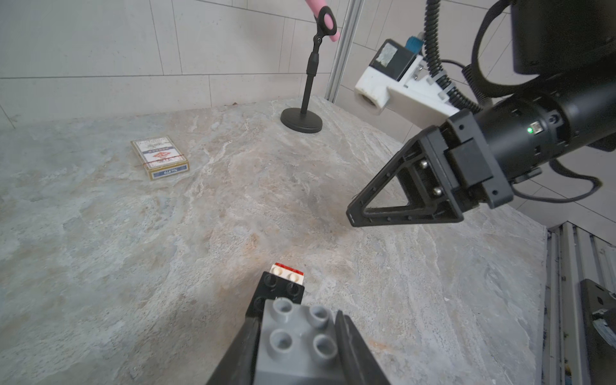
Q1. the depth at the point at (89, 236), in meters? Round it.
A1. 0.23m

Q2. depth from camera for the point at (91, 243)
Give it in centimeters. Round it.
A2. 23cm

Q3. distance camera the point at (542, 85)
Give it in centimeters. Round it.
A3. 16cm

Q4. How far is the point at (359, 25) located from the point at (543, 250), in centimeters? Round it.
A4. 70cm

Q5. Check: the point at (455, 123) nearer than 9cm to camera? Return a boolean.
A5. False

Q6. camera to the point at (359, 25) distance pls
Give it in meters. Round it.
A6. 0.67m

